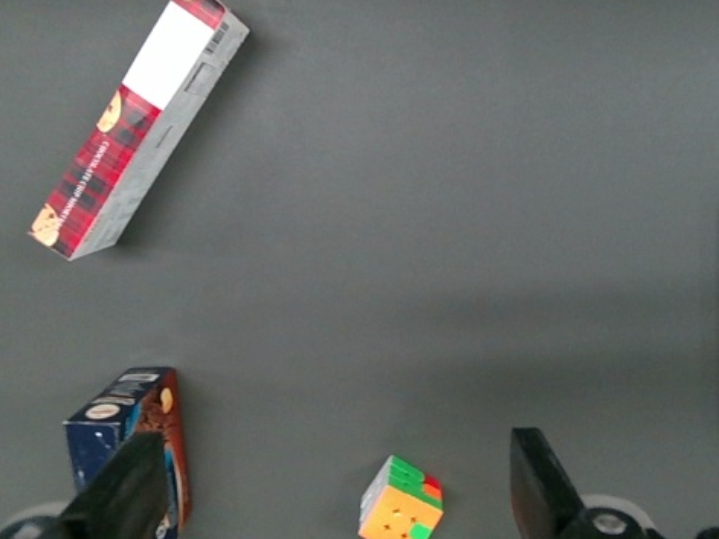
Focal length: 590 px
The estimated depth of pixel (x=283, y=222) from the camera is 543 mm.
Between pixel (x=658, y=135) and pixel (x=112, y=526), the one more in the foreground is pixel (x=112, y=526).
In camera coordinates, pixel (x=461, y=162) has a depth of 524 mm.
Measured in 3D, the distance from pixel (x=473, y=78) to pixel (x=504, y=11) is 62 mm.
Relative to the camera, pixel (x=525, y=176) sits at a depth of 523 mm.
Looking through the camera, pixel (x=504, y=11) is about 499 mm away.
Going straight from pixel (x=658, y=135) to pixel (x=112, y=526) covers 527 mm.
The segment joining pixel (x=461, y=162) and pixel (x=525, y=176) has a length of 59 mm.
